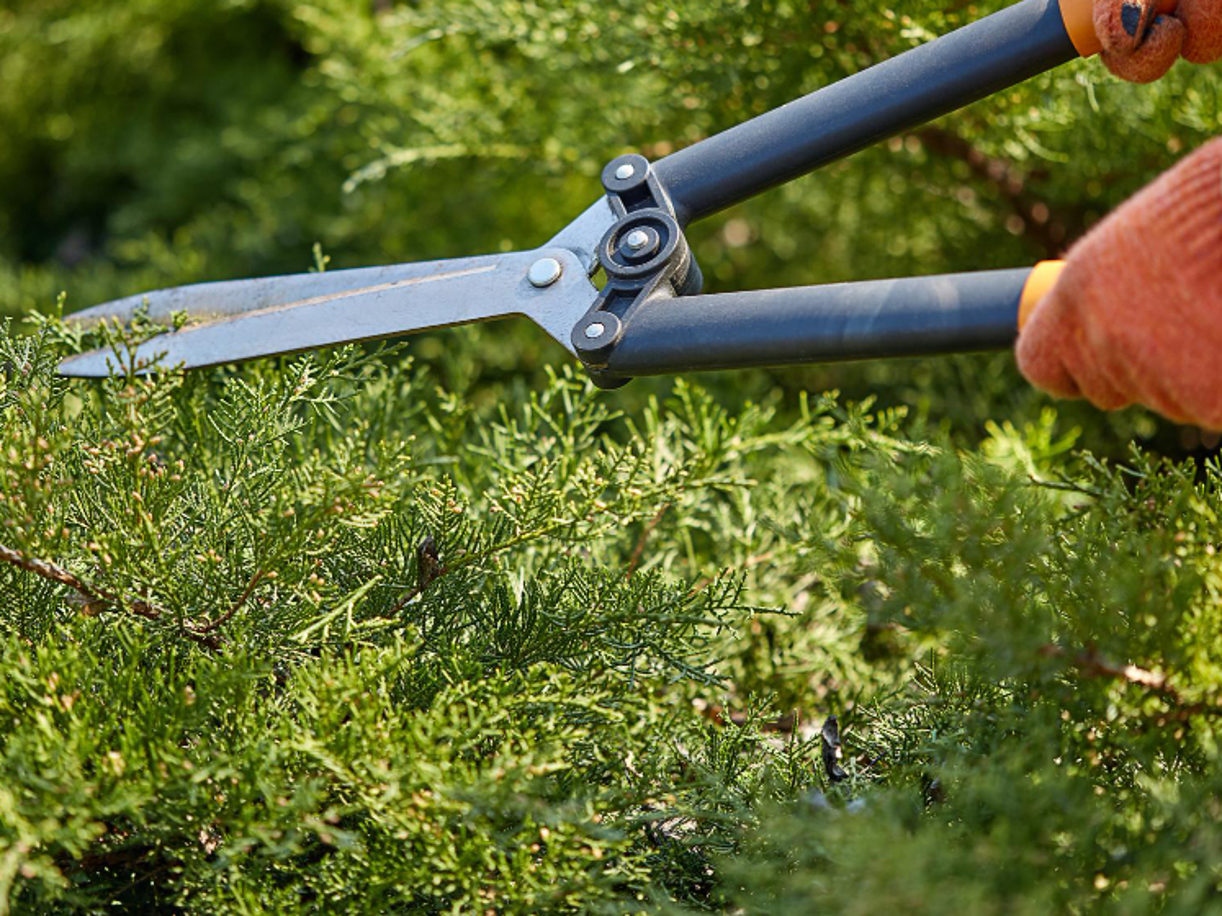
Quick one: is the gray shear handle at (823, 324) under 70 millimeters wide?
Yes
Width of the steel blade at (341, 308) please. Report lengths in mm.
33 millimeters
farther from camera: the shear handle grip at (926, 84) or the orange knitted glove at (1163, 309)?
The shear handle grip
If you stretched a string from the steel blade at (341, 308) straight to the orange knitted glove at (1163, 309), how long would it be (mm)?
373 millimeters
